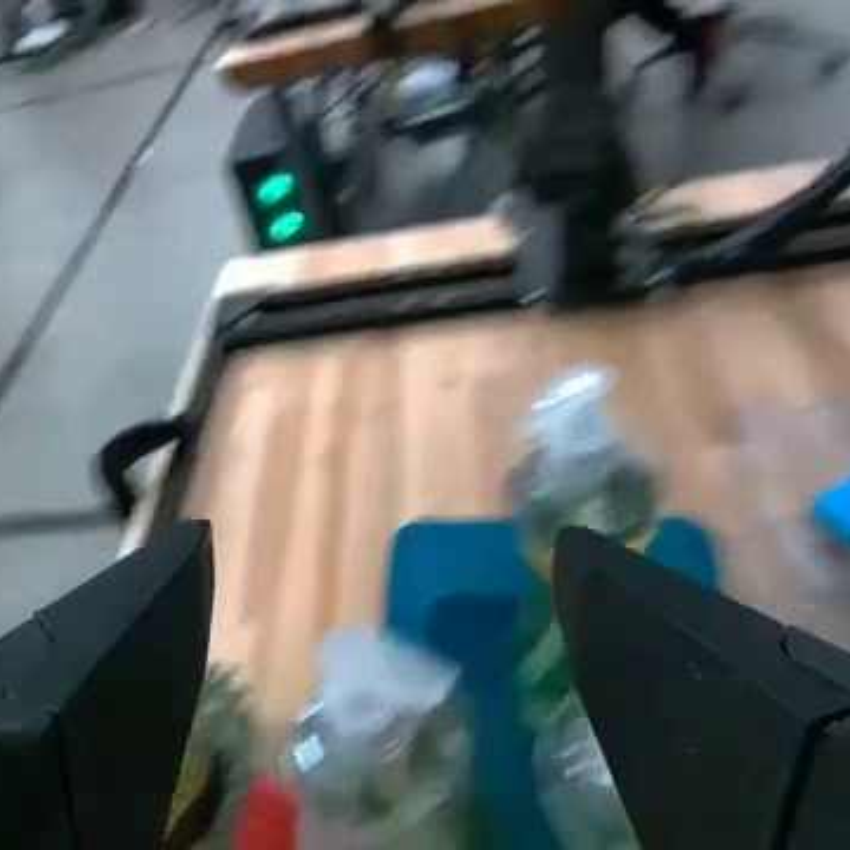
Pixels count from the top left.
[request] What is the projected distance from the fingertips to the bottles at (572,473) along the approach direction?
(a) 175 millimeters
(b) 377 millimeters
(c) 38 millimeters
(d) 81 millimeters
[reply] a
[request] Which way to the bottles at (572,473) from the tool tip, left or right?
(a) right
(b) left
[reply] a
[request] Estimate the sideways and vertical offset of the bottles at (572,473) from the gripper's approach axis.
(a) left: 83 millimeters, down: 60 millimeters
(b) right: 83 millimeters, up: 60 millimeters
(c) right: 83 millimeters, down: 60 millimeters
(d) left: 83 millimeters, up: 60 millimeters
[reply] c
